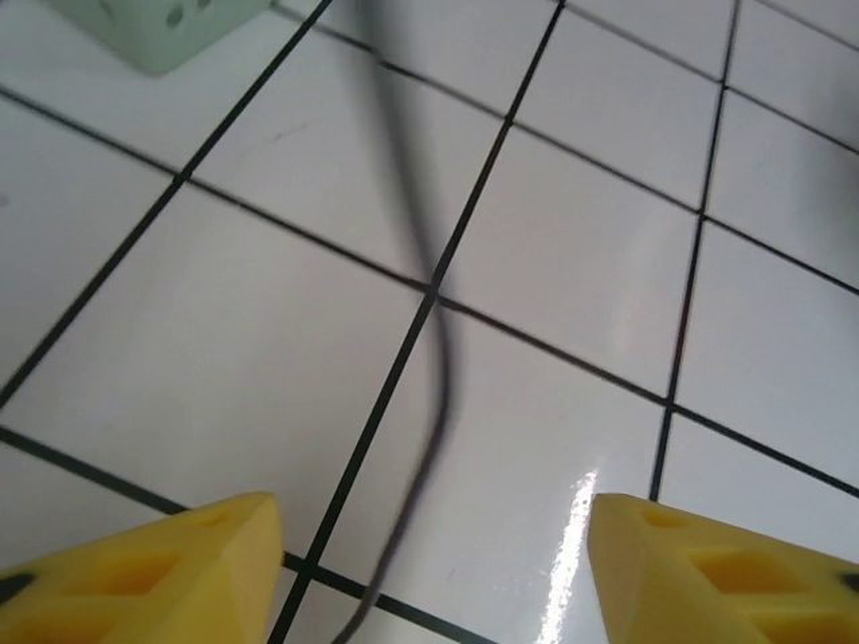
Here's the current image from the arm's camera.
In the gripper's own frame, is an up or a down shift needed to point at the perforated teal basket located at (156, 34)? up
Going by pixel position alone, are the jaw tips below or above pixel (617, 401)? below
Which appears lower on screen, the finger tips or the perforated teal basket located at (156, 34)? the finger tips
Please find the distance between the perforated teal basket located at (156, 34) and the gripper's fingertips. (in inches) 7.7
